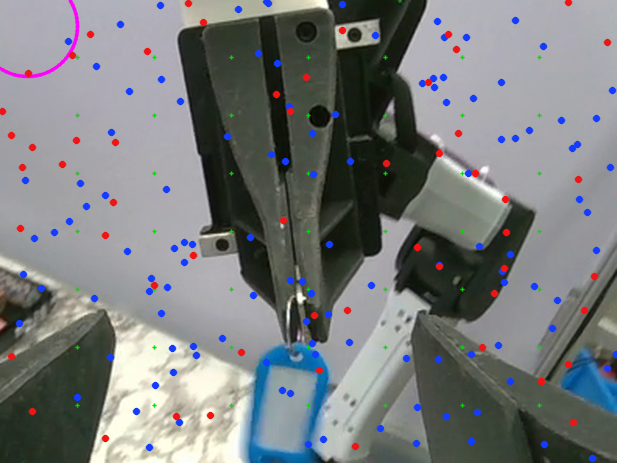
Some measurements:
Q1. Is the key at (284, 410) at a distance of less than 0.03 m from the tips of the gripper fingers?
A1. no

